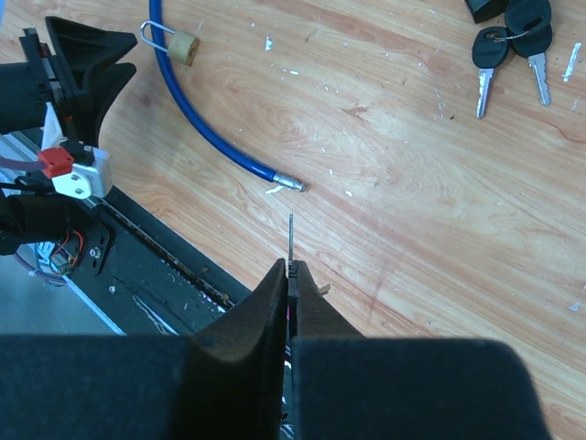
Prompt: Estimate the distance between the camera and the key at 289,236.
Response: Approximately 34.5 cm.

Prompt: In this photo, does the point at 357,96 lie less than 20 cm from the point the shot was taken from? Yes or no?
Response: No.

Prompt: Need depth of the point at 423,415 from the camera.
Response: Approximately 3.0 cm.

Prompt: Which has the lower depth value, the point at 161,247 or the point at 68,344?
Response: The point at 68,344.

Prompt: What is the distance between the camera and the point at 469,290?
Response: Approximately 30.3 cm.

Prompt: Estimate how far from the lens the point at 526,53 is.
Response: Approximately 26.7 cm.

